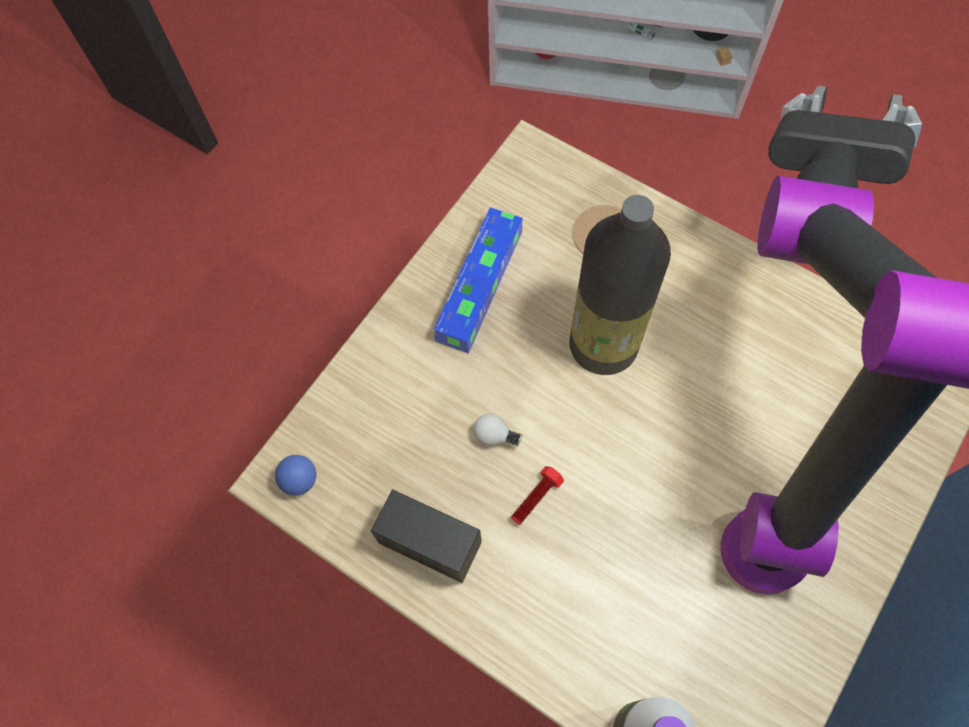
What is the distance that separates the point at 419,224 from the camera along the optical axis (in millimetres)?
2207

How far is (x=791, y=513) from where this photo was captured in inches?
33.23

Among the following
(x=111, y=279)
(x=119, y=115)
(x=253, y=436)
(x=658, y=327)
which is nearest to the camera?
(x=658, y=327)

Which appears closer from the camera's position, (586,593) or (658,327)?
(586,593)

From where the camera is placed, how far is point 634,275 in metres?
0.87

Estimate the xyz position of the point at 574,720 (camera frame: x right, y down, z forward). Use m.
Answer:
(0.097, 0.382, 0.946)

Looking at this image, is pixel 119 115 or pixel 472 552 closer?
pixel 472 552

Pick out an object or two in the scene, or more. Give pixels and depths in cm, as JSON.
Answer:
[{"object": "ball", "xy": [295, 475], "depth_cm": 101.0}, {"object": "bolt", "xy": [538, 493], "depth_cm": 102.4}]

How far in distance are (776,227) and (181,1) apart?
2.26 meters

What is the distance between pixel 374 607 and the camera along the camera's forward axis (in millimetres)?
1850

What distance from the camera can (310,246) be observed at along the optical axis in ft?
7.18

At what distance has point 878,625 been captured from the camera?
4.205ft

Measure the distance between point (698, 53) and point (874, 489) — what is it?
58.30 inches

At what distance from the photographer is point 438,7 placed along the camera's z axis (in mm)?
2479

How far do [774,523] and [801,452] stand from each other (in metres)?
0.20

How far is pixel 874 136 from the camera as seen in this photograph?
865mm

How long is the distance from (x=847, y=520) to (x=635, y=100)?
5.134ft

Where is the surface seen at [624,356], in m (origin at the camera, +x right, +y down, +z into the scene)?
(0.167, -0.008, 1.052)
